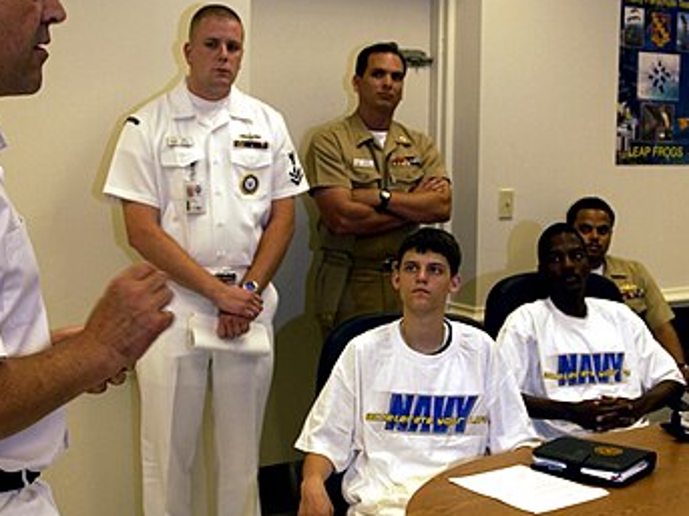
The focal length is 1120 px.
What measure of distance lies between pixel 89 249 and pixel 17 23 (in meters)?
2.23

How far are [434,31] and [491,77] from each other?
1.10 feet

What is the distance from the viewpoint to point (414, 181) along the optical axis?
405 cm

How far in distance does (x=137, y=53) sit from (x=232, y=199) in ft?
1.86

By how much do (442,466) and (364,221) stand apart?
1.36 meters

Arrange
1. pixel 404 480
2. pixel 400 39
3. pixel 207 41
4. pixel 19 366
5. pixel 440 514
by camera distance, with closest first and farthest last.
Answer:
pixel 19 366 → pixel 440 514 → pixel 404 480 → pixel 207 41 → pixel 400 39

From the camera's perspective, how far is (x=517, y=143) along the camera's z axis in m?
4.41

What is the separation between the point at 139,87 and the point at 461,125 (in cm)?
135

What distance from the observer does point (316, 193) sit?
3.99m

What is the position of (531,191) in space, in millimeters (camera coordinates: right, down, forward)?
(754, -267, 4460)

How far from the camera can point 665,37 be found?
4.77 m

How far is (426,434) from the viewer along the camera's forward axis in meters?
2.72

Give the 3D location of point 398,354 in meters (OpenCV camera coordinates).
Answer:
(0.13, 0.24, 2.73)

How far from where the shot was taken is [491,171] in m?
4.35

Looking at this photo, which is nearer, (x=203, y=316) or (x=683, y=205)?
(x=203, y=316)

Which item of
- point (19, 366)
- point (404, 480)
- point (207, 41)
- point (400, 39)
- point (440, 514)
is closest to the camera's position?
point (19, 366)

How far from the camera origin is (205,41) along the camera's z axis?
3468 millimetres

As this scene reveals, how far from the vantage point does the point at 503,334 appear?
3.23 m

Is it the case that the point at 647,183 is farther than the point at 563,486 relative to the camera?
Yes

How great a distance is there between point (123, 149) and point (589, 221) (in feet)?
5.51

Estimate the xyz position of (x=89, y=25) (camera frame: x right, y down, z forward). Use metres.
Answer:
(-0.78, -0.72, 3.54)

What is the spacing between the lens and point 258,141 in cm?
359

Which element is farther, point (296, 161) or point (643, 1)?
point (643, 1)
